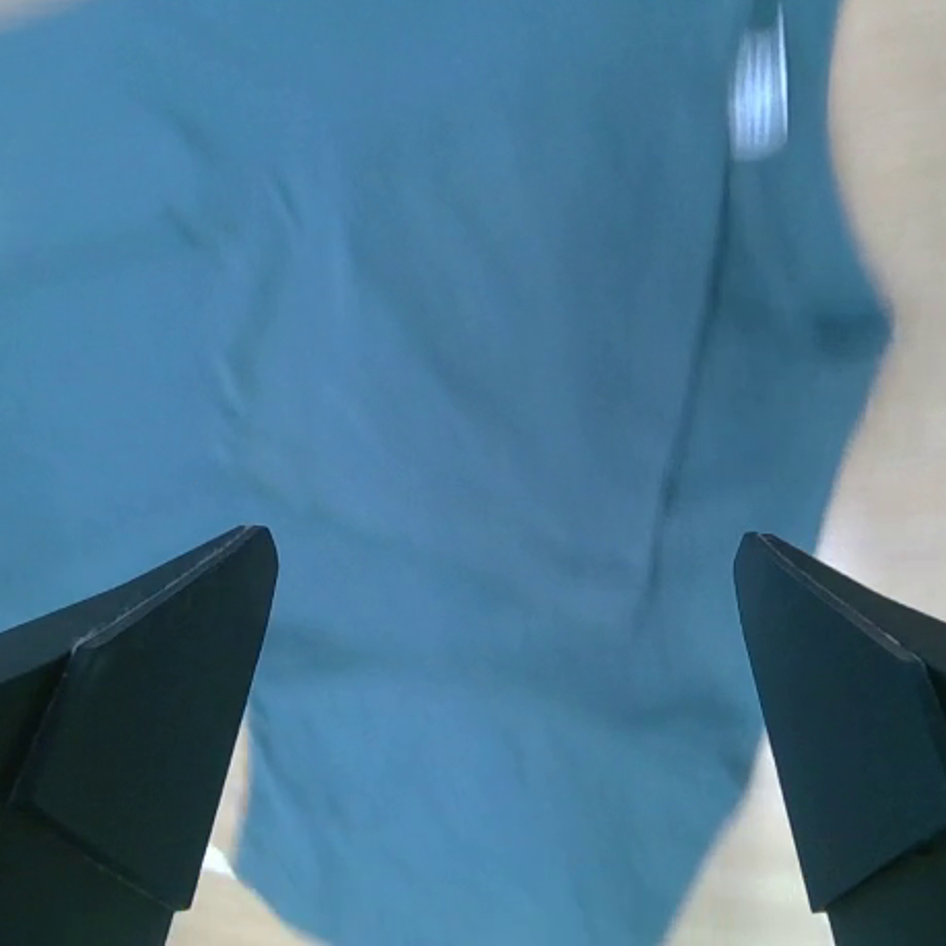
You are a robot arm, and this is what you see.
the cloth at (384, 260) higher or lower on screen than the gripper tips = higher
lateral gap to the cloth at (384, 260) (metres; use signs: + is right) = -0.049
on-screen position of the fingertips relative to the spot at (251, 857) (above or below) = above
